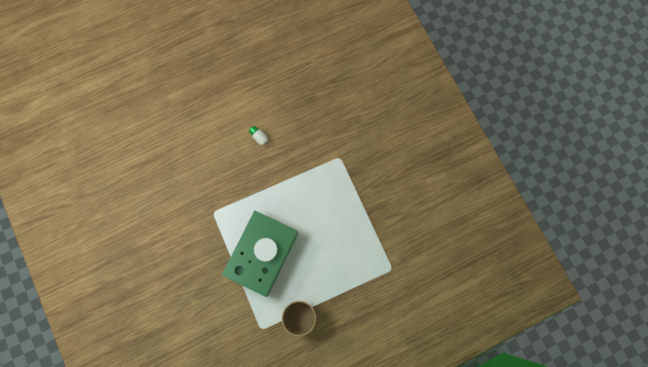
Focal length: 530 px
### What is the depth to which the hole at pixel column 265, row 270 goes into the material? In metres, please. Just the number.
0.009

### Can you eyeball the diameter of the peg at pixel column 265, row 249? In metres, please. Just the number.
0.039

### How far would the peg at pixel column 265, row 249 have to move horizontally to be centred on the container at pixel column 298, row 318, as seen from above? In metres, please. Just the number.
0.126

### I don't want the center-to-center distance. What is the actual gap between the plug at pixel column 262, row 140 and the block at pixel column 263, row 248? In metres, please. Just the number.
0.127

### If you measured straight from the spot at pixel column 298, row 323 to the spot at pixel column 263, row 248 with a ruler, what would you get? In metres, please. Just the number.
0.147

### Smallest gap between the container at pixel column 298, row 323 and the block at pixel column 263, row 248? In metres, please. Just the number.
0.038

